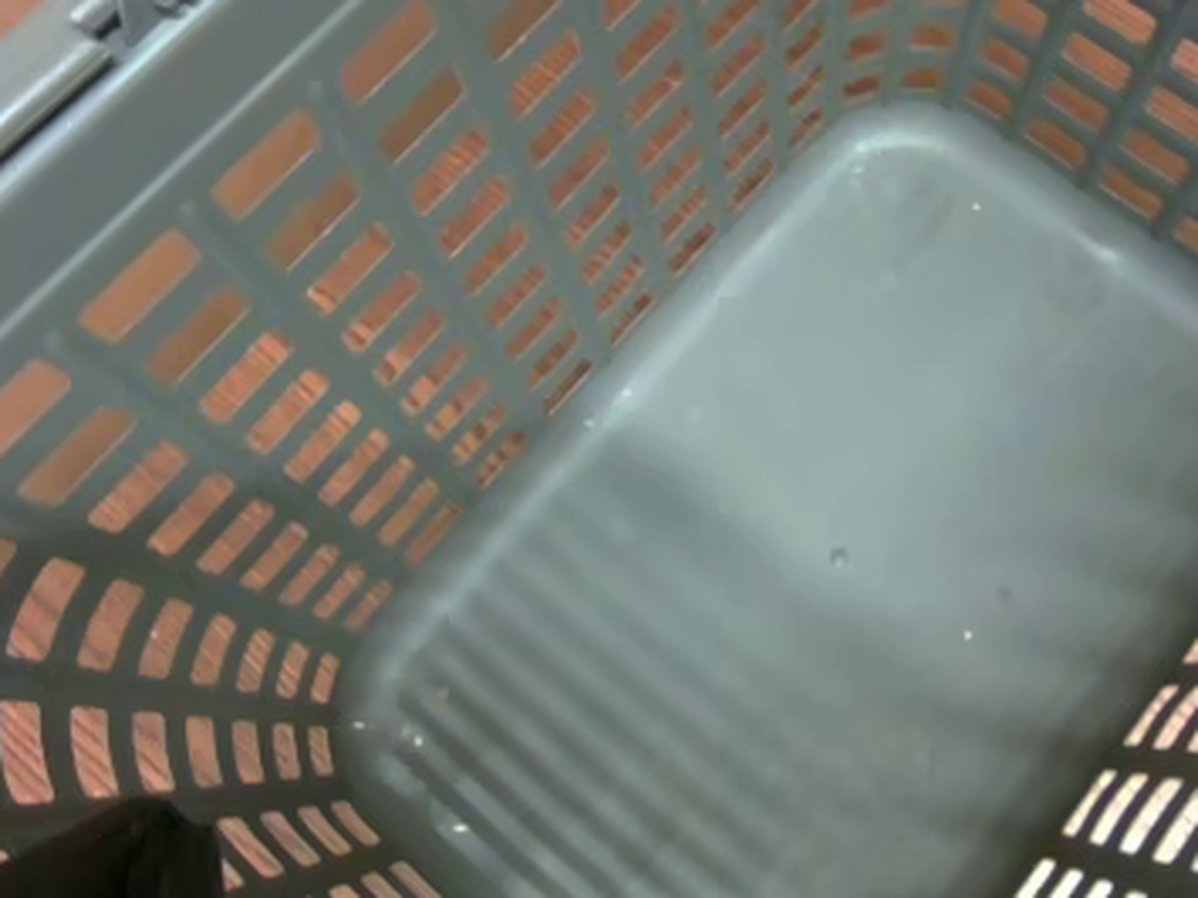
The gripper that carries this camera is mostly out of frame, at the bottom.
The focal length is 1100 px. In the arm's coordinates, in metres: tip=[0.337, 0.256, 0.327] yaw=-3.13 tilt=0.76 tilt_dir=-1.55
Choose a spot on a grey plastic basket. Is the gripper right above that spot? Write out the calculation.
Grey plastic basket: pixel (1165, 470)
Spot straight below the gripper: (726, 833)
Offset right in the image ≈ 0.168 m
Offset up in the image ≈ 0.134 m
Image right, in the arm's axes = (cos(yaw), sin(yaw)) = (cos(-3.13), sin(-3.13)) = (-1.000, -0.012)
Image up, in the arm's axes = (-sin(yaw), cos(yaw)) = (0.012, -1.000)
Move = offset right · image right + offset up · image up = 0.168 · (-1.000, -0.012) + 0.134 · (0.012, -1.000) = (-0.166, -0.136) m
New position = tip + move = (0.337, 0.256) + (-0.166, -0.136) = (0.171, 0.120) m
Distance to move = √((-0.166)² + (-0.136)²) = 0.215 m
Lined up (within 0.02 m)? 0.215 ≥ 0.02, so no
